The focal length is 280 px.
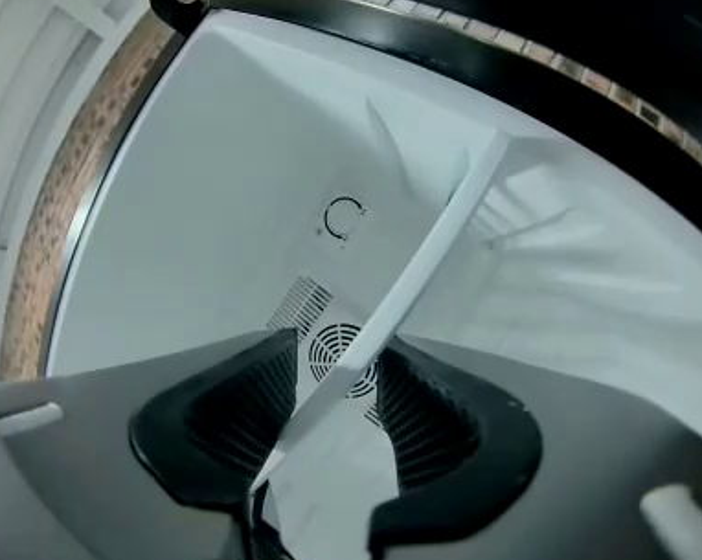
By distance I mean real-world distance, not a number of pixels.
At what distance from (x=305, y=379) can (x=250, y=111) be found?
0.898ft

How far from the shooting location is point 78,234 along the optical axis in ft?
0.400

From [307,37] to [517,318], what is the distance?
26.4cm

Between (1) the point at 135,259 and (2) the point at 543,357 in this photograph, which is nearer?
(1) the point at 135,259

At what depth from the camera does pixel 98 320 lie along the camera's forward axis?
162 mm

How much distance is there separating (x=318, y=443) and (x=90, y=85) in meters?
1.485

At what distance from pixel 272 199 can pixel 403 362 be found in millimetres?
185

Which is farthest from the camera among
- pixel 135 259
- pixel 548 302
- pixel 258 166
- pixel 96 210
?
pixel 548 302

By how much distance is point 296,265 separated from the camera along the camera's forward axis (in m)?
0.307

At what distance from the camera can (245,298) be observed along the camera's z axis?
0.294 m

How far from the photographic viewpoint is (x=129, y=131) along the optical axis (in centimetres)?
10.8

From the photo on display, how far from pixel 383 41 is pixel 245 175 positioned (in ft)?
0.485

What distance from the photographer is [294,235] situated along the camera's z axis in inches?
11.66

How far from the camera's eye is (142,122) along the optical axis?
107 mm

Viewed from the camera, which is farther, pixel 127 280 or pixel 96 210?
pixel 127 280

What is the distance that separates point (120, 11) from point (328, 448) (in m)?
1.897

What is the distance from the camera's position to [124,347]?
0.638 feet

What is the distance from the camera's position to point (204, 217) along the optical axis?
7.17 inches

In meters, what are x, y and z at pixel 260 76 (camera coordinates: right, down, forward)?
(-0.052, -0.113, 0.122)

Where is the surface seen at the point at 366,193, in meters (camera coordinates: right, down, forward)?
(0.017, -0.089, 0.277)

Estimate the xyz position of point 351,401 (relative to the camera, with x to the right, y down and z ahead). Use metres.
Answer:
(0.002, 0.128, 0.296)

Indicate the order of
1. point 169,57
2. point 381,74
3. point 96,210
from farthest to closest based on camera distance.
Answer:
1. point 96,210
2. point 169,57
3. point 381,74

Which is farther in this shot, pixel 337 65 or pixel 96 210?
pixel 96 210
